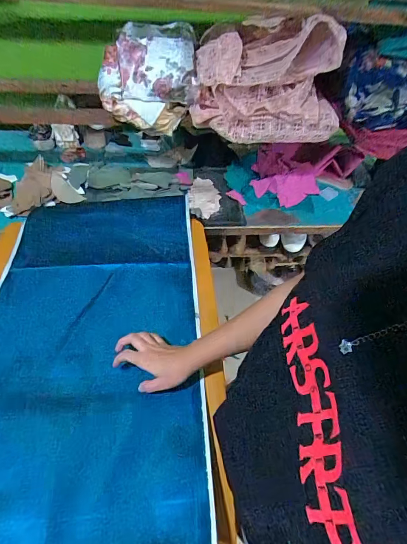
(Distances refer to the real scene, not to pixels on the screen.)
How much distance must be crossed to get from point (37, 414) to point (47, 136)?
0.827m

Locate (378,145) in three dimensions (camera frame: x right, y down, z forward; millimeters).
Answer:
(409, -296, 769)

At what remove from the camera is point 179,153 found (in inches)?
42.44

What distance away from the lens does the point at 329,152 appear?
3.357 ft

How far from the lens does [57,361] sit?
1.948 feet

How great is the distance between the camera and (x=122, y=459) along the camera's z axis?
490mm

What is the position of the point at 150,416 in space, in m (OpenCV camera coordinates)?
(-0.087, 0.236, 0.538)

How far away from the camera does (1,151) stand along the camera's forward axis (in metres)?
1.001

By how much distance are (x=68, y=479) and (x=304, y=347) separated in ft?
1.375

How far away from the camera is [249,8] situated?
638 millimetres

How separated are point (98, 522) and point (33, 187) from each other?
2.661ft

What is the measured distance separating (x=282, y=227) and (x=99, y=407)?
0.688 meters

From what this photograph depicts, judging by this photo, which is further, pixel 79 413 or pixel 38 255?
pixel 38 255

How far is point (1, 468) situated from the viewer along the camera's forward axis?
474mm

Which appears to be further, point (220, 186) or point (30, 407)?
point (220, 186)

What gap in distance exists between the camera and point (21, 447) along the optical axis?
49.7 centimetres

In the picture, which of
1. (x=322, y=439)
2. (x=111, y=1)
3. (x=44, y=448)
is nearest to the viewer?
(x=322, y=439)

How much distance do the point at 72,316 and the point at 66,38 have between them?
772mm

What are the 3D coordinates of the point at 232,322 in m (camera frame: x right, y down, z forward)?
(0.045, 0.077, 0.507)

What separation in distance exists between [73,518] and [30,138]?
1.003 m

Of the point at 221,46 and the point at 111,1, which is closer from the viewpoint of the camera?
the point at 111,1

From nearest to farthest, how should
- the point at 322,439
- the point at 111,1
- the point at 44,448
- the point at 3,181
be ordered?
the point at 322,439, the point at 44,448, the point at 111,1, the point at 3,181

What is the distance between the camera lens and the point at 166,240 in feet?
2.501
